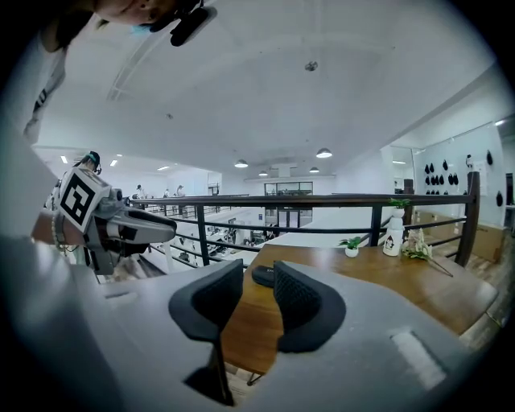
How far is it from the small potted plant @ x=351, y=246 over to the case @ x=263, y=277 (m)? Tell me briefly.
Roughly 0.42 m in a straight line.
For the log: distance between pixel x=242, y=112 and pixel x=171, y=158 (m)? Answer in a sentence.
I'd say 2.65 m.
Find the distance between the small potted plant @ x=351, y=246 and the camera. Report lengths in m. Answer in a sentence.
It's roughly 0.46 m from the lens.
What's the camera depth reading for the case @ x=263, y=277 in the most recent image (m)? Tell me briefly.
Roughly 0.35 m from the viewpoint.
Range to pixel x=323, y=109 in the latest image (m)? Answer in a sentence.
I'd say 2.53 m.
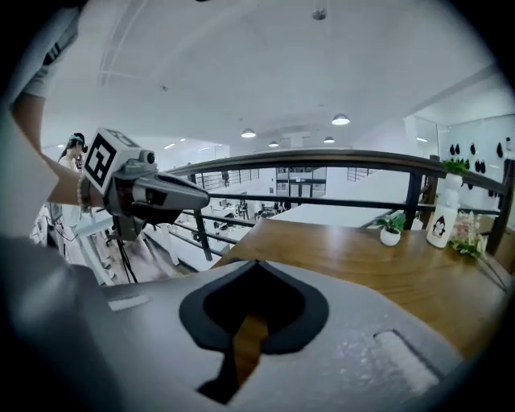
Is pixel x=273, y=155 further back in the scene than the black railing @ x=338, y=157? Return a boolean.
True
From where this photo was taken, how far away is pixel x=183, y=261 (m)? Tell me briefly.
Roughly 1.20 m.
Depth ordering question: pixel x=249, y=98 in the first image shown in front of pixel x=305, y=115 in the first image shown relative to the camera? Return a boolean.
True
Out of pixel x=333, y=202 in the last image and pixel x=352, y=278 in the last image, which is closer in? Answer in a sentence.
Pixel x=352, y=278 in the last image sits closer.
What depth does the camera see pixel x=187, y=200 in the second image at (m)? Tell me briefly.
Roughly 0.15 m from the viewpoint.
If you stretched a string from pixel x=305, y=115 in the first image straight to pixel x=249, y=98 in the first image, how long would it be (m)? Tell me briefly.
Close to 1.61 m.
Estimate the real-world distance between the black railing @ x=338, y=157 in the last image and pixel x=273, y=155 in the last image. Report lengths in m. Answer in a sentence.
I get 0.29 m.
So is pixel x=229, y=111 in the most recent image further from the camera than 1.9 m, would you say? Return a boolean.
True
